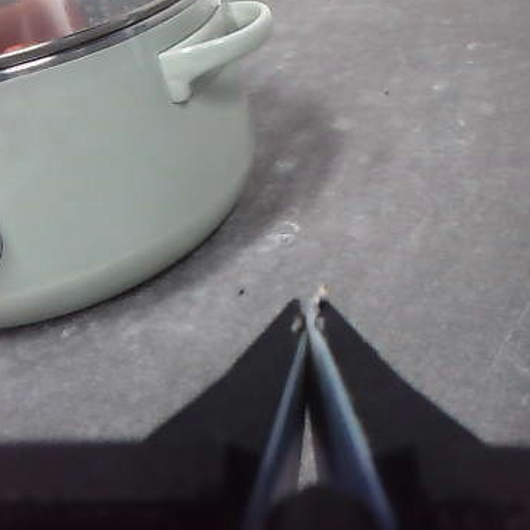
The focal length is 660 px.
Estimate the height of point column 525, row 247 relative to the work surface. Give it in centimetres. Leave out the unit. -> 0.0
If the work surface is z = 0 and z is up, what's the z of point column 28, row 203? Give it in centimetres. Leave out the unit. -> 8.1
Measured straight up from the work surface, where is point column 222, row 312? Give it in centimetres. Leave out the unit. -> 0.0
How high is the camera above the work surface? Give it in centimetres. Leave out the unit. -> 21.9
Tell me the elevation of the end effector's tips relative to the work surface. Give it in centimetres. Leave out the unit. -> 12.6
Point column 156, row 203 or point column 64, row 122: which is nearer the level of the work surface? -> point column 156, row 203
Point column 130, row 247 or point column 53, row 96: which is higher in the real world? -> point column 53, row 96
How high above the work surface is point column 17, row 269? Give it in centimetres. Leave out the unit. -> 5.2
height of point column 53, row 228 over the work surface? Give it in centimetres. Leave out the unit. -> 6.6
